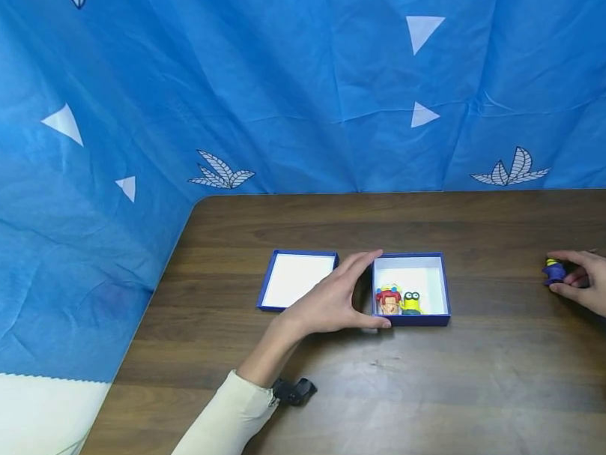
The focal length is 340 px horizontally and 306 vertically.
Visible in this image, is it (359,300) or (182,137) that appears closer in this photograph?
(359,300)

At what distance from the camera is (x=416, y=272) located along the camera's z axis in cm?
58.7

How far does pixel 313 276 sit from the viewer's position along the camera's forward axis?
0.602 meters

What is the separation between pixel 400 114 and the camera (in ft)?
1.771

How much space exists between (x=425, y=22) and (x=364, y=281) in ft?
1.462

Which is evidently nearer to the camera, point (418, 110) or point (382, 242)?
point (418, 110)

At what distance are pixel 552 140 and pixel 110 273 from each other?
775 mm

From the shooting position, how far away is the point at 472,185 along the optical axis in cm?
64.8

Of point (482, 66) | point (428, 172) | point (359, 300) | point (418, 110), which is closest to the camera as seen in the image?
point (482, 66)

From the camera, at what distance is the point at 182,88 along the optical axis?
22.33 inches

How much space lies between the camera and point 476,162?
0.587 m

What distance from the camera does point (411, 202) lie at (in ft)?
2.236

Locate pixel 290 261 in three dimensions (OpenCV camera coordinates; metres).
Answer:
(-0.020, 0.070, 0.649)

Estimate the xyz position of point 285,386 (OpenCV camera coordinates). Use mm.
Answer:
(-22, 244, 498)

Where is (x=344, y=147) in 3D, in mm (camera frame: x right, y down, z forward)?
(77, -161, 618)

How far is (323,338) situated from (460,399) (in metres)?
0.224

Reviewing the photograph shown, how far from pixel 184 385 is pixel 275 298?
197mm

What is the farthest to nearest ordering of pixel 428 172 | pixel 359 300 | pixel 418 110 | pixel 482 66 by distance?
pixel 428 172 > pixel 359 300 > pixel 418 110 > pixel 482 66

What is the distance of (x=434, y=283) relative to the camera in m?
0.571

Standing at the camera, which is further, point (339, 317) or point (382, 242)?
point (382, 242)

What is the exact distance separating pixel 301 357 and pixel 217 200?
1.433 feet

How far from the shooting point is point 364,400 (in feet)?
1.644

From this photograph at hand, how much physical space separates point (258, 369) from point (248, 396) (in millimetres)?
35
